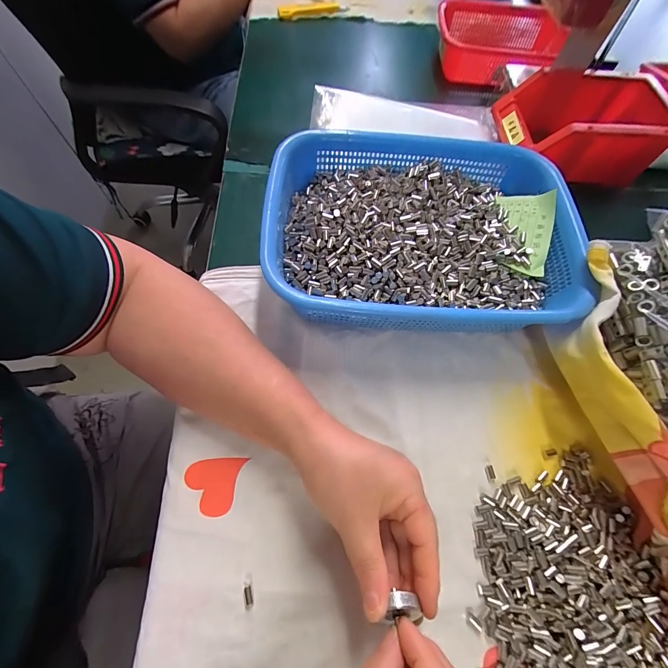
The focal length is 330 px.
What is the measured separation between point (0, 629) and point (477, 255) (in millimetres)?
425

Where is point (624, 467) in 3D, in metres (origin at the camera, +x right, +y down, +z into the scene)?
(0.206, 0.095, 0.231)

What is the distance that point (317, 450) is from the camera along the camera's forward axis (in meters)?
0.210

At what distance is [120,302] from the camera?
24.8 centimetres

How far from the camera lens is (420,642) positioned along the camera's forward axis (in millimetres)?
172

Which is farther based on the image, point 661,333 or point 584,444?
point 584,444

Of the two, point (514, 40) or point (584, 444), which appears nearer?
point (584, 444)

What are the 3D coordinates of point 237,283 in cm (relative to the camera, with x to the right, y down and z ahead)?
(-9.7, -5.0, 32.6)

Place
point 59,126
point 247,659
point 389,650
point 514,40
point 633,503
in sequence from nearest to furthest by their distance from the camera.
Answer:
point 389,650 < point 247,659 < point 633,503 < point 514,40 < point 59,126

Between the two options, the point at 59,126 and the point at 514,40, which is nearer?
the point at 514,40

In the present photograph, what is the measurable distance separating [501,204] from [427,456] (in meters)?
0.265

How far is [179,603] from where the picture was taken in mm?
225

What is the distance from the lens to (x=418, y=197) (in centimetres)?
32.8

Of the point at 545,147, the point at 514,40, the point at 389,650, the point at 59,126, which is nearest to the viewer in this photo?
the point at 389,650

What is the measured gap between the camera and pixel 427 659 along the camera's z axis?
165 mm

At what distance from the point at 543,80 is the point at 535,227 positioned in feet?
0.755

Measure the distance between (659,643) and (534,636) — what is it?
0.263 ft

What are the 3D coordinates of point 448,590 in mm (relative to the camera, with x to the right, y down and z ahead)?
(84, 188, 238)

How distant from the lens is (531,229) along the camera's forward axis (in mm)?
323

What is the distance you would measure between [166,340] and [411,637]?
23.8 centimetres

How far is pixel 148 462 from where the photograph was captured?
0.384 metres

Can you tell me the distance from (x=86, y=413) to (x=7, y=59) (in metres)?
1.071

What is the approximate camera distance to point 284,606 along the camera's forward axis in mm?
229
